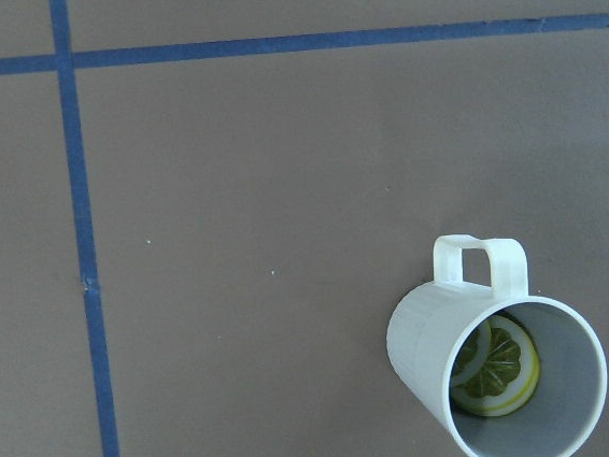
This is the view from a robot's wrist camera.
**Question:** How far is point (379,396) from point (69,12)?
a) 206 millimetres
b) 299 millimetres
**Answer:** b)

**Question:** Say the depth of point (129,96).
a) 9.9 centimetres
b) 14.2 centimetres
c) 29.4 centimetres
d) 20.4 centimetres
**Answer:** c)

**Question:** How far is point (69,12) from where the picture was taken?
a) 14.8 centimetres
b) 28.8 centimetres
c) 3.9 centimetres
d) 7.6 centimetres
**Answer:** b)

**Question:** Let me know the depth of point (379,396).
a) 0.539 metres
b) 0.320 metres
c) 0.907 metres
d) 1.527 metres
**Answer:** b)

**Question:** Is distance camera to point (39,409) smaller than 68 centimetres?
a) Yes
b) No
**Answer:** a)

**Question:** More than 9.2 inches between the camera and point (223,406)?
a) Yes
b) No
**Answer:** a)

